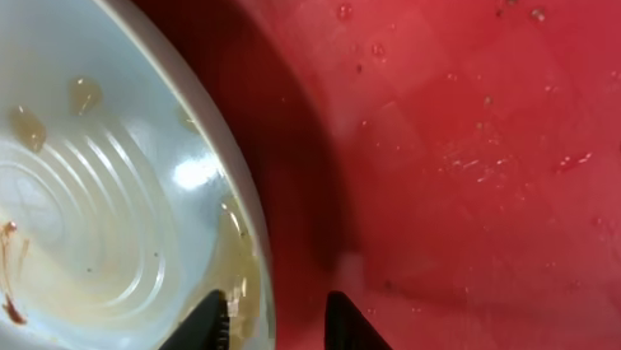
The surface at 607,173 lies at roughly 76 millimetres from the camera.
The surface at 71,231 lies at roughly 121 millimetres from the camera.
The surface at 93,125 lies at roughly 104 millimetres from the camera.
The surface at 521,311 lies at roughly 95 millimetres from the camera.
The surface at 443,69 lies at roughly 76 millimetres from the camera.
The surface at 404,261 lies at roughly 100 millimetres from the camera.
